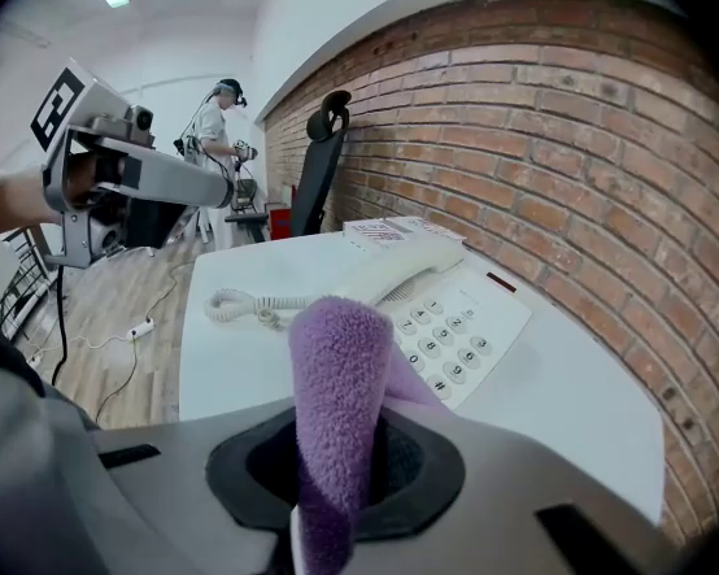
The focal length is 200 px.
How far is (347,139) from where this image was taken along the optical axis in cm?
78.7

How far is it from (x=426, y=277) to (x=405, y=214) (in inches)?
19.48

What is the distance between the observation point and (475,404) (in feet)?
0.469

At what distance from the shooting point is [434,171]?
512 millimetres

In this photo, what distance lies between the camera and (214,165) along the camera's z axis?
1070mm

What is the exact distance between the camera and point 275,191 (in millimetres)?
2061

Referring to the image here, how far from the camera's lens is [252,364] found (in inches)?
6.35

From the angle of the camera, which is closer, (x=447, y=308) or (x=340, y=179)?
(x=447, y=308)

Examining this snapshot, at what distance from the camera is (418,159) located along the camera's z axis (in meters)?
0.540

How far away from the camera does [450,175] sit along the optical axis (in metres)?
0.475

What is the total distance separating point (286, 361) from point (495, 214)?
52.3cm

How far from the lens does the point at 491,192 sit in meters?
0.403

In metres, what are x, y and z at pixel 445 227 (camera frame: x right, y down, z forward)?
(0.248, -0.171, 0.534)

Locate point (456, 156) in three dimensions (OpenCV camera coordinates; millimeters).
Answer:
(259, -344, 443)

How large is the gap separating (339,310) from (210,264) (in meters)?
0.347

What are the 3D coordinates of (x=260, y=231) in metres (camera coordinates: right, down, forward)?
(-0.575, -0.334, 1.039)

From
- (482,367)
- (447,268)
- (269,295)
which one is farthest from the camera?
(269,295)

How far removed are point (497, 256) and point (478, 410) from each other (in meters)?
0.415

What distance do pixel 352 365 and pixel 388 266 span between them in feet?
0.464

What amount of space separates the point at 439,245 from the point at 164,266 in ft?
8.656

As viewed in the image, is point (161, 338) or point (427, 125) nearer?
point (427, 125)

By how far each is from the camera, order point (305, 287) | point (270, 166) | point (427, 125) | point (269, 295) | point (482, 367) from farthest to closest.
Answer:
point (270, 166) → point (427, 125) → point (305, 287) → point (269, 295) → point (482, 367)

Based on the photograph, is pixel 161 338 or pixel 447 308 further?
pixel 161 338
